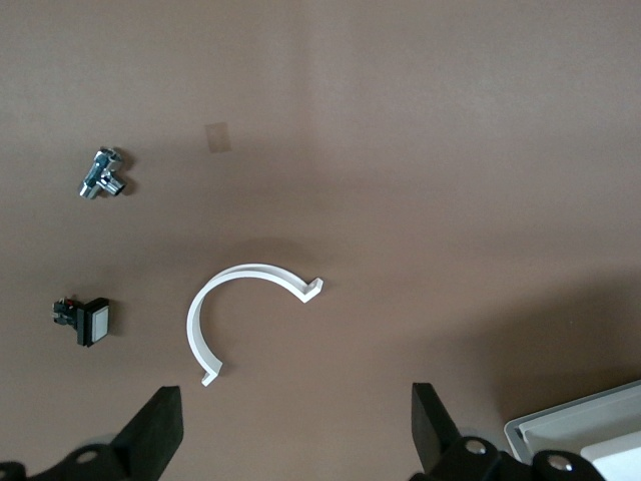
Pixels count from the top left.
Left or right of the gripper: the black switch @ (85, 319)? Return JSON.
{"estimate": "left"}
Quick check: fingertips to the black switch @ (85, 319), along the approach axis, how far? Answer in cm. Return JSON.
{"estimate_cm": 27.7}
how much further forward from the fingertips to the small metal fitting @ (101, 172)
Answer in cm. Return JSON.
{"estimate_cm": 25.1}
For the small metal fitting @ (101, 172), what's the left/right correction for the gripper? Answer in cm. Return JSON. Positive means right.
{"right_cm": -22.3}
